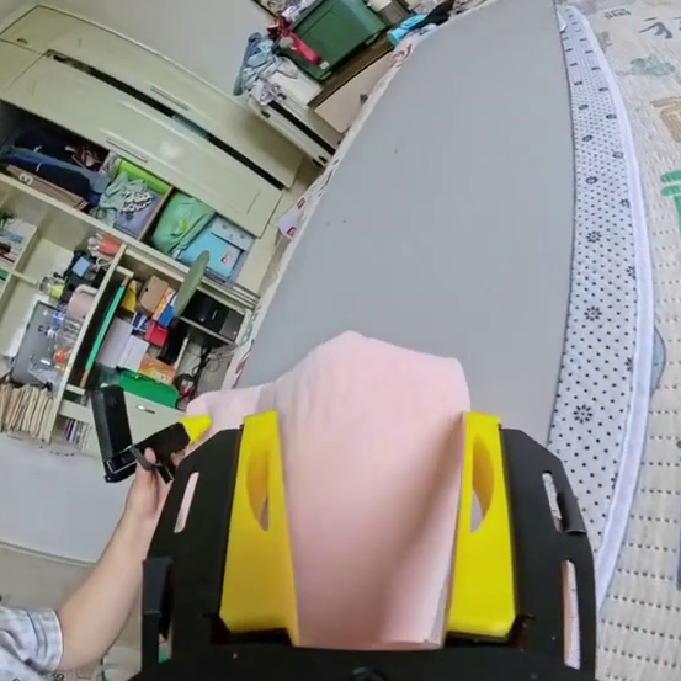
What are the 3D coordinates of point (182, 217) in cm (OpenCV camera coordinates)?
(-106.1, -86.5, 218.1)

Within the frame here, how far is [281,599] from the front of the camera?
53mm

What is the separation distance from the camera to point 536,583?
0.050 m

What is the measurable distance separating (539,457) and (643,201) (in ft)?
0.873

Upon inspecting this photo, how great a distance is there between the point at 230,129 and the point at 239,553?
9.392ft

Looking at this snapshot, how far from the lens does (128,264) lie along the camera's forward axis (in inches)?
80.10

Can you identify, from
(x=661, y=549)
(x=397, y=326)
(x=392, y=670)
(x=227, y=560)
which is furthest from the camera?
(x=397, y=326)

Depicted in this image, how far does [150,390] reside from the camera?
2082mm

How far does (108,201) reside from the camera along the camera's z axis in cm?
189.6

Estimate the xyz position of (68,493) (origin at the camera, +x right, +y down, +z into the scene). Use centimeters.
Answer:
(-199.7, 96.0, 186.0)

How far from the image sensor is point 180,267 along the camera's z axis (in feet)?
6.902

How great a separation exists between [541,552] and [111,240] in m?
2.432

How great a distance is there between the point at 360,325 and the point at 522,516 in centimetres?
29.3

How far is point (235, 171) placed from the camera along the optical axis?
2.361 metres

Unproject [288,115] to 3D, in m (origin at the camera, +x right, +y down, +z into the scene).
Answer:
(-0.310, -1.304, 1.790)

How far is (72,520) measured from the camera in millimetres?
1857

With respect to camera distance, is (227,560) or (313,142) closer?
(227,560)

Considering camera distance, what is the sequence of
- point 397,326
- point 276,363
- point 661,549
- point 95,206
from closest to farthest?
point 661,549 < point 397,326 < point 276,363 < point 95,206

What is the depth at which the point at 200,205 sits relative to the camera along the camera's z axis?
2.235 metres

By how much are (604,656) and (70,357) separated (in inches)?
92.81

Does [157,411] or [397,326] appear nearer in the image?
[397,326]

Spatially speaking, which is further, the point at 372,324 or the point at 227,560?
the point at 372,324

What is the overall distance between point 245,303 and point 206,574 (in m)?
2.350
